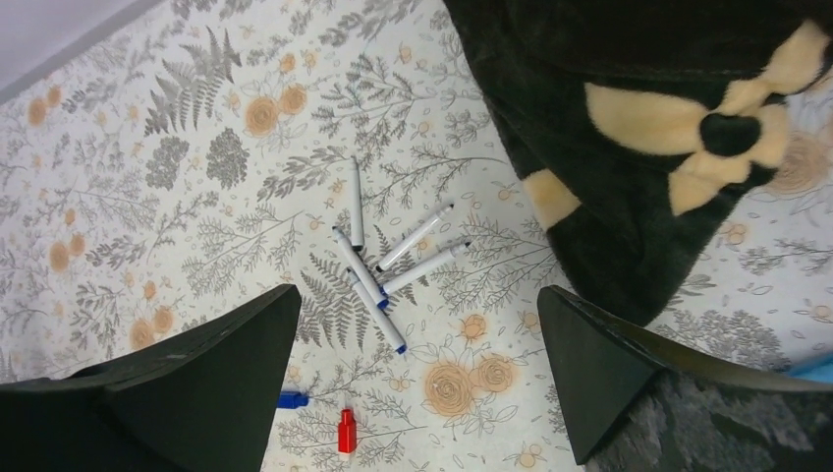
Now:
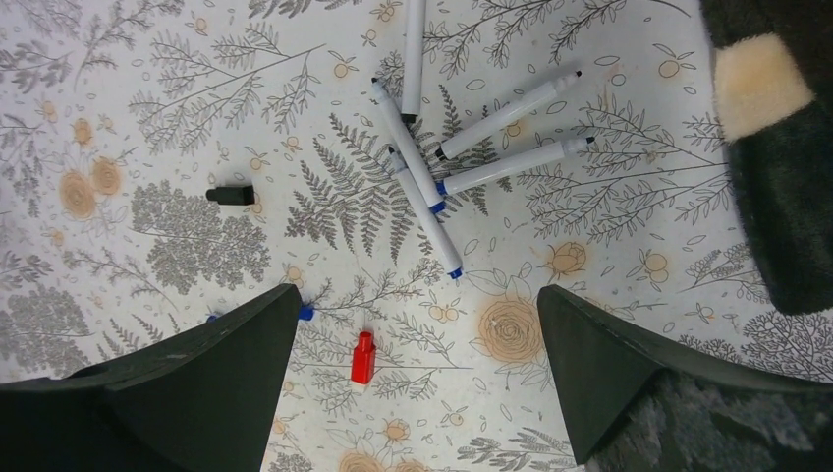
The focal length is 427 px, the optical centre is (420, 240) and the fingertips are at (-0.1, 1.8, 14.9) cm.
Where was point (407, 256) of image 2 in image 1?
[369, 344]
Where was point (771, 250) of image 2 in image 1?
[591, 296]
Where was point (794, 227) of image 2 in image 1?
[595, 278]
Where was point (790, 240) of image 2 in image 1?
[595, 286]
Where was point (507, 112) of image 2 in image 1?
[415, 235]
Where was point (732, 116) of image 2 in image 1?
[542, 216]
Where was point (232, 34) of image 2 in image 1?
[247, 213]
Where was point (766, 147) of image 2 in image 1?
[565, 232]
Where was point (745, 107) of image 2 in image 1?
[547, 210]
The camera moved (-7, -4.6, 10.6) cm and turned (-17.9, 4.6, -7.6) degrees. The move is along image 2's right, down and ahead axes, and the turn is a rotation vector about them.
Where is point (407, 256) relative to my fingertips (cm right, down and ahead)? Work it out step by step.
Same point in image 1: (369, 344)
Lens distortion: small
Corrected for the turn = (369, 344) rotated by (17.9, -4.6, 7.6) degrees = (331, 200)
Shift in x = 331 − 407 = -76 px
Pixels from centre = 331 − 420 = -89 px
Depth = (focal length × move right − pixels from centre × move ahead) / shift = (427 × (-7) − (-89) × 10.6) / (-76) = (-2989 − (-943.4)) / (-76) = -2045.6 / (-76) = 26.9 cm
Right of the camera = (x − centre x) × depth / focal length = (407 − 420) × 26.9 / 427 = -0.8 cm
Down from the camera = (y − centre y) × depth / focal length = (256 − 240) × 26.9 / 427 = 1.0 cm
From the fingertips = (right, down, depth) − fingertips = (-0.8, 1.0, 26.9) − (-0.1, 1.8, 14.9) = (-0.7, -0.8, 12.0) cm
Between the fingers? no
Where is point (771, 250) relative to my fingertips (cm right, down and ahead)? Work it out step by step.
Same point in image 1: (591, 296)
Lens distortion: small
Corrected for the turn = (591, 296) rotated by (17.9, -4.6, 7.6) degrees = (552, 182)
Shift in x = 552 − 771 = -219 px
Pixels from centre = 552 − 420 = 132 px
Depth = (focal length × move right − pixels from centre × move ahead) / shift = (427 × (-7) − 132 × 10.6) / (-219) = (-2989 − 1399.2) / (-219) = -4388.2 / (-219) = 20.0 cm
Right of the camera ≈ 16.7 cm
Down from the camera ≈ 0.4 cm
From the fingertips = (right, down, depth) − fingertips = (16.7, 0.4, 20.0) − (-0.1, 1.8, 14.9) = (16.8, -1.4, 5.1) cm
Between the fingers? no
